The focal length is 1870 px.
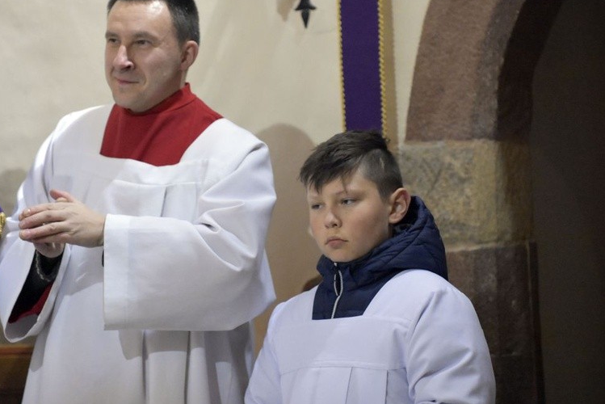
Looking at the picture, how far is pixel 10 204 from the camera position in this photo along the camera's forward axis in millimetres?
8312

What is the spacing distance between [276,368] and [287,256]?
305 centimetres

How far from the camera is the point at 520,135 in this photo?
25.3 ft

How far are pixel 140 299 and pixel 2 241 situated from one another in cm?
119

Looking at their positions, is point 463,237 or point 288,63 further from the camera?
point 288,63

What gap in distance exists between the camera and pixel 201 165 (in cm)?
676

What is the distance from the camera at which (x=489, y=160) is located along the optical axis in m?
7.55

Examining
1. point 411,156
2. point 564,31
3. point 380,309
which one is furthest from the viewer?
point 564,31

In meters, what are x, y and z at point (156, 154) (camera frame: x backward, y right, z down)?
(-6.93, -0.54, -0.17)

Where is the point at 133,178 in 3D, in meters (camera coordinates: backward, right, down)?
(-6.81, -0.61, -0.09)

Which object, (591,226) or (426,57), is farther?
(591,226)

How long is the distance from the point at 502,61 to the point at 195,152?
1.37m

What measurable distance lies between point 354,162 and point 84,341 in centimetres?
133

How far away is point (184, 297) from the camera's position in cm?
621

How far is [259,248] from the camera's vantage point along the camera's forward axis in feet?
21.3

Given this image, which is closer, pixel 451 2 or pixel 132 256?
pixel 132 256

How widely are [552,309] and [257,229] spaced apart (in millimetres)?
3162

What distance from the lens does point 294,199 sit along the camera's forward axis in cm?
887

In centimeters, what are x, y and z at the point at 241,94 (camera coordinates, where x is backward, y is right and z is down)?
(-918, -30, -52)

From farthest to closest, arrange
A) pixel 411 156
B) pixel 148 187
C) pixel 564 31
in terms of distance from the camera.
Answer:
pixel 564 31 → pixel 411 156 → pixel 148 187

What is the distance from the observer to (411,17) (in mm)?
7972

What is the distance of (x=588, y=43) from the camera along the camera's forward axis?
949cm

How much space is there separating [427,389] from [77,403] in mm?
1812
